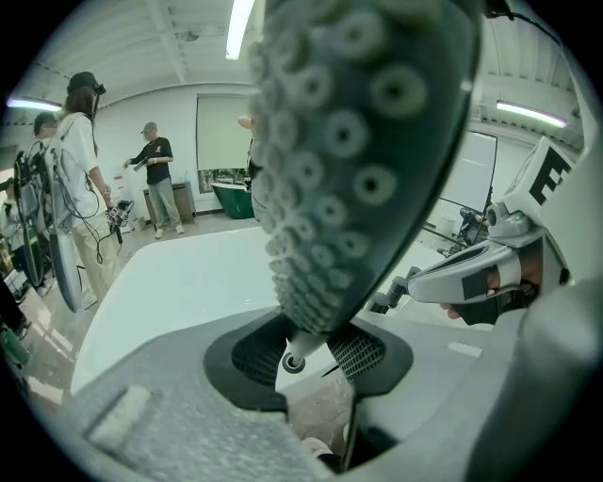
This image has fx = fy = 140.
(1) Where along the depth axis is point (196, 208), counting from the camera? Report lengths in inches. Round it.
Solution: The depth is 98 in.
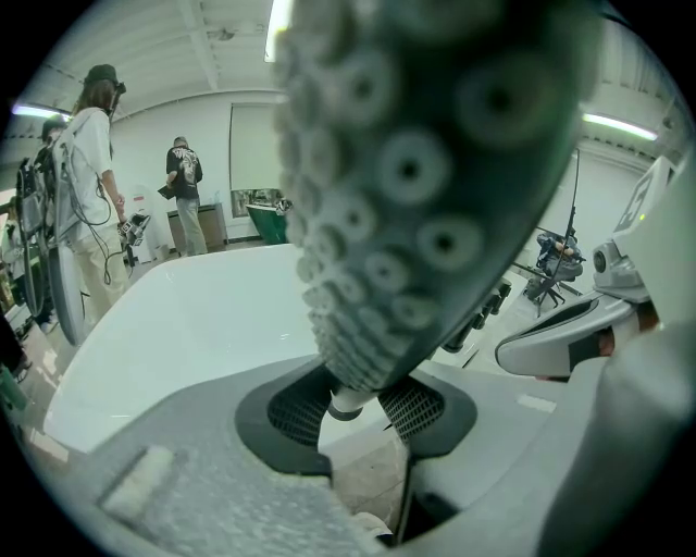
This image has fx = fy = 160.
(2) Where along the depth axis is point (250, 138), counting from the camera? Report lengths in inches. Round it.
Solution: The depth is 81 in.
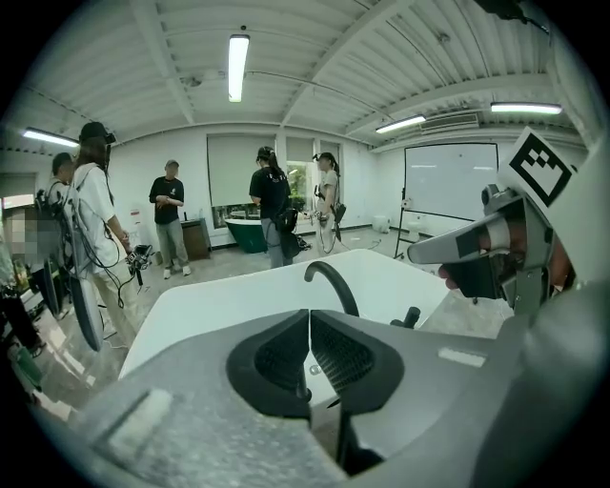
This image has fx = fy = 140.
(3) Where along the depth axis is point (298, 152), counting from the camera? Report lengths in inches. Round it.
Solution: The depth is 124 in.
